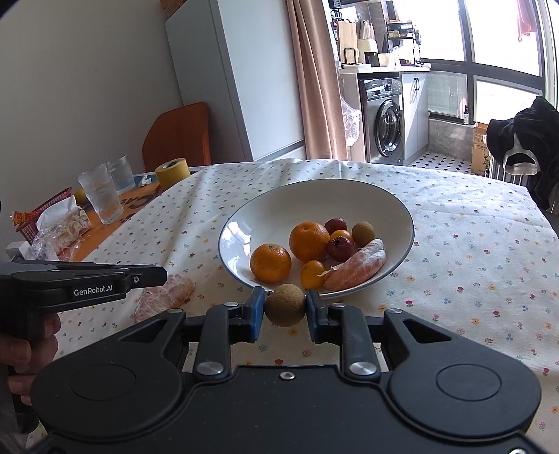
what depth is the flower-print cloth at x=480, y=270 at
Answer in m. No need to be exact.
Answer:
Depth: 0.21 m.
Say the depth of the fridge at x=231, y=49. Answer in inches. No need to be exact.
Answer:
32 in.
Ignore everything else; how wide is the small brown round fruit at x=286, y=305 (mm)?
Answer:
About 22 mm, judging by the image.
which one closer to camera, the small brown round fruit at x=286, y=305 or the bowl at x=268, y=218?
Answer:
The small brown round fruit is the nearer one.
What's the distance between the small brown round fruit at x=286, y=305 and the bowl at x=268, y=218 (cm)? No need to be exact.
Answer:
I get 22 cm.
